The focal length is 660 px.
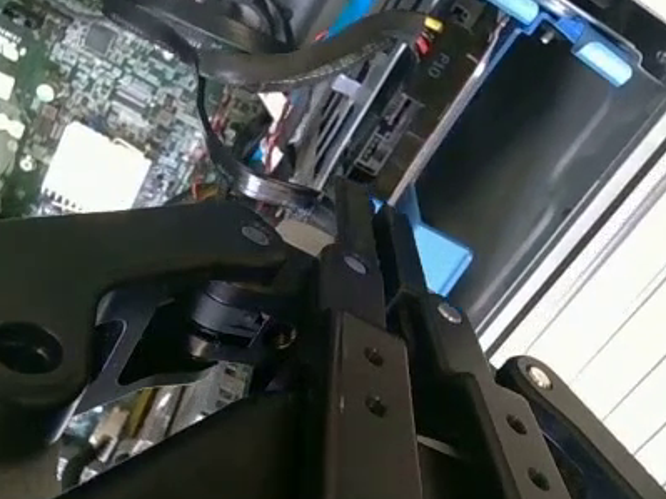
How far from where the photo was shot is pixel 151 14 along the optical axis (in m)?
0.292

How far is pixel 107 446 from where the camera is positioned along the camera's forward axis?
40.5cm

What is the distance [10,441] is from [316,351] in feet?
0.134

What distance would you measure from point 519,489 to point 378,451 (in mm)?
19

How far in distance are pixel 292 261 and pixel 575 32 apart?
0.122 m

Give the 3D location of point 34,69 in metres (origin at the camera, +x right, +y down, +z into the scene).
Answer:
(-0.146, -0.088, 0.323)

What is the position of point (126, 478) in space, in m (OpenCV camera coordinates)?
(-0.021, 0.024, 0.068)

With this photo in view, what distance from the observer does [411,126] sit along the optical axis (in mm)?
197

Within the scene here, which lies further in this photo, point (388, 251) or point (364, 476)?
point (388, 251)

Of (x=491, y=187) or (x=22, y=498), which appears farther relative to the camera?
(x=491, y=187)

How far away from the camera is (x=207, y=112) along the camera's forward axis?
1.073 ft

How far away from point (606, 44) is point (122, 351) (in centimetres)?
14.8

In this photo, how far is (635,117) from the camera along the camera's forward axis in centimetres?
19.4

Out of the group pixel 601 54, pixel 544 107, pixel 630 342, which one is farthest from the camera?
pixel 630 342

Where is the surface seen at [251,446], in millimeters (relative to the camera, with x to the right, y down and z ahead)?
(-10, 24, 79)

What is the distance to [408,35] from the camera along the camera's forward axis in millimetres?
178

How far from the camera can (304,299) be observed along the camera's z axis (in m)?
0.111

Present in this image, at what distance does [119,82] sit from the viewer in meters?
0.325

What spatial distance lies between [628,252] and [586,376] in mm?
89

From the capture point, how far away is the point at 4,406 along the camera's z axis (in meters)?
0.065

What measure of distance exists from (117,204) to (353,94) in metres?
0.183

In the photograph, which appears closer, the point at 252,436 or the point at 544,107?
the point at 252,436

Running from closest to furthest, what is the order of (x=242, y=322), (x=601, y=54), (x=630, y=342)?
(x=242, y=322) < (x=601, y=54) < (x=630, y=342)
